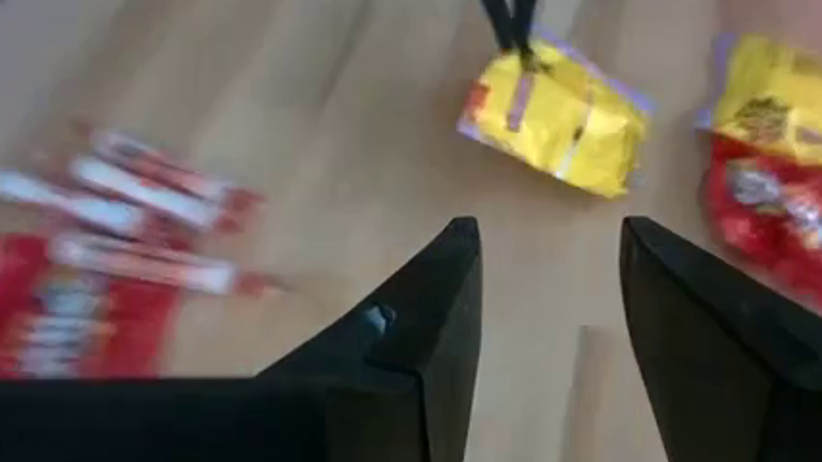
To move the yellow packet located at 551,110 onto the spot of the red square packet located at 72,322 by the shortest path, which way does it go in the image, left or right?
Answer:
left
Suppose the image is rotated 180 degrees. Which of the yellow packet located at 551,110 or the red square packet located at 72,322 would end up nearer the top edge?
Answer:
the red square packet
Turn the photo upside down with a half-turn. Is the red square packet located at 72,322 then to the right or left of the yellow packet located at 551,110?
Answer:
right
